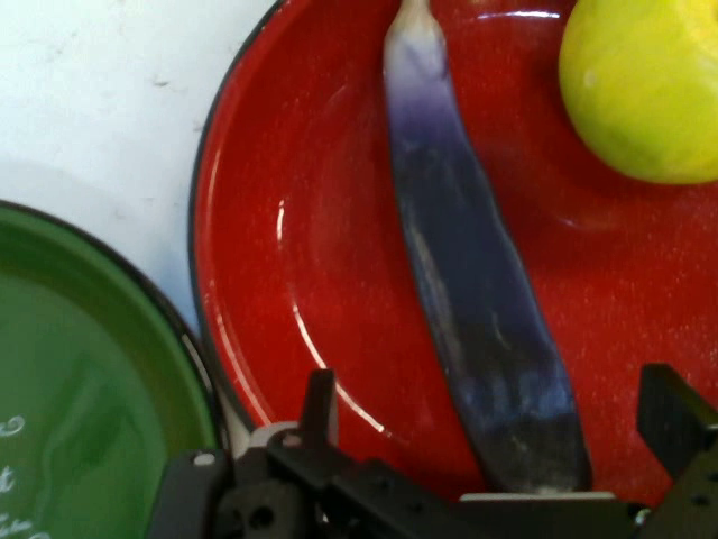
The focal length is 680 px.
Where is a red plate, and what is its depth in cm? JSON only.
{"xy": [293, 316], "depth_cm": 26.1}
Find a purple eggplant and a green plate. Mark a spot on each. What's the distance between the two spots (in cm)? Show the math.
Purple eggplant: at (481, 325), depth ≈ 22.3 cm
Green plate: at (77, 370), depth ≈ 26.3 cm
Difference in the image plane ≈ 15.0 cm
Depth difference = 26.3 - 22.3 = 4.0 cm
Straight-line distance = √(difference in the image plane² + depth difference²) = √(15.0² + 4.0²) = 15.5 cm
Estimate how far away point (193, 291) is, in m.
0.238
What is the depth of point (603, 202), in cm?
26.9
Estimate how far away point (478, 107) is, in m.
0.277
